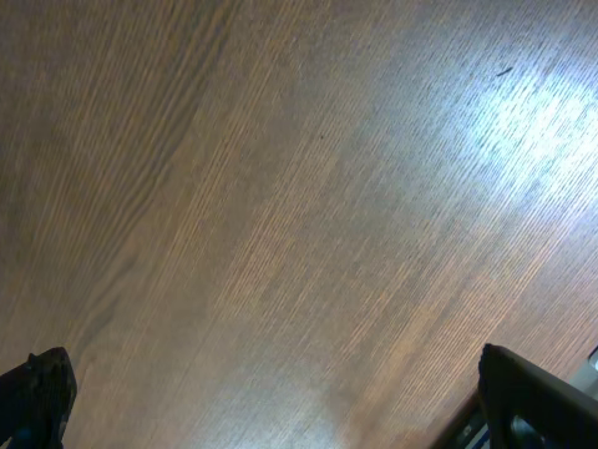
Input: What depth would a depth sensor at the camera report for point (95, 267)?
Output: 291 millimeters.
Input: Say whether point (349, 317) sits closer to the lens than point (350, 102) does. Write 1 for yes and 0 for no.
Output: 0
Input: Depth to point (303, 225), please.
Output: 295 millimeters.
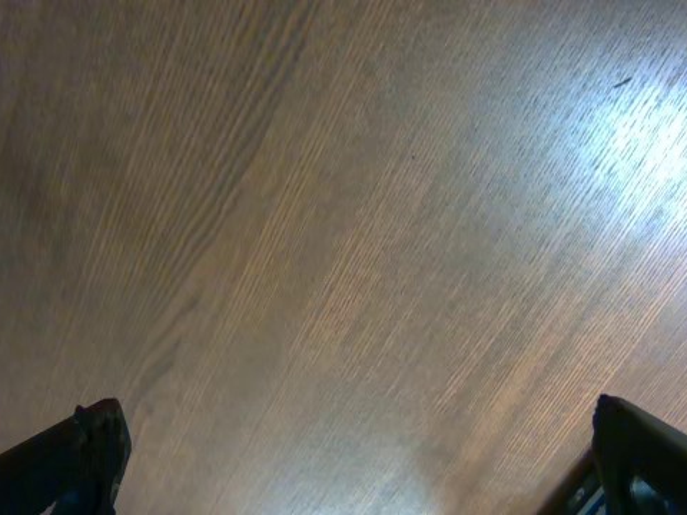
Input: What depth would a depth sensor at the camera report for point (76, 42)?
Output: 250 millimeters.
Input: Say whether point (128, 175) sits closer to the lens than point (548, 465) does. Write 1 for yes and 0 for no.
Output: 1
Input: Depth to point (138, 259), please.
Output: 293 millimeters.
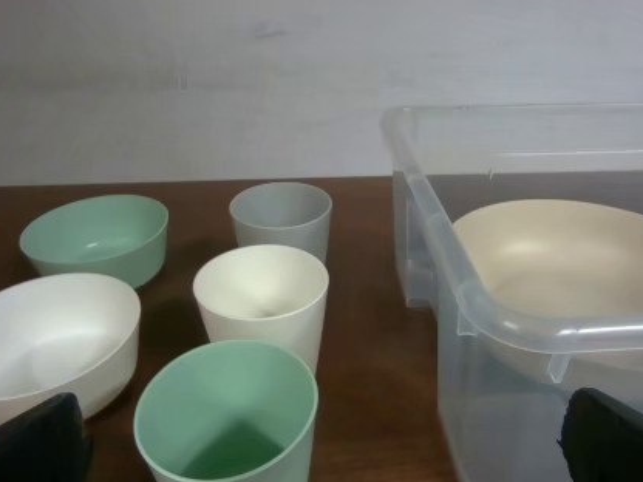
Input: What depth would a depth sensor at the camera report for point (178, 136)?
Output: 599 millimeters.
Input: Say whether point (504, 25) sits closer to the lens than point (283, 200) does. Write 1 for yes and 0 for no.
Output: 0
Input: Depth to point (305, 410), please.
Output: 231 millimeters.
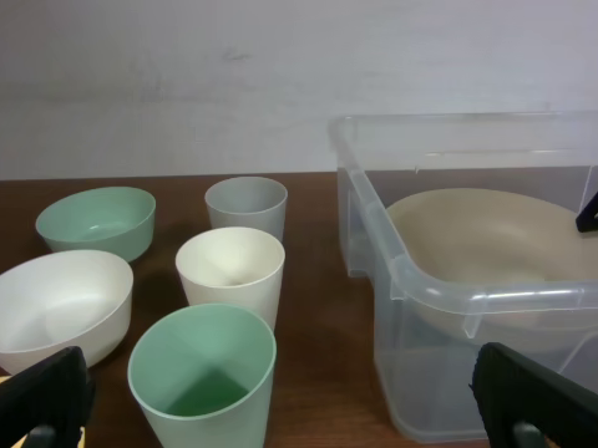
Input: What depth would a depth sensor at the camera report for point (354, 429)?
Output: 268 millimeters.
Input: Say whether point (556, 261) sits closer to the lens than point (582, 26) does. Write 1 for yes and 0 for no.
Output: 1
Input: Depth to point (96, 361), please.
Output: 300 millimeters.
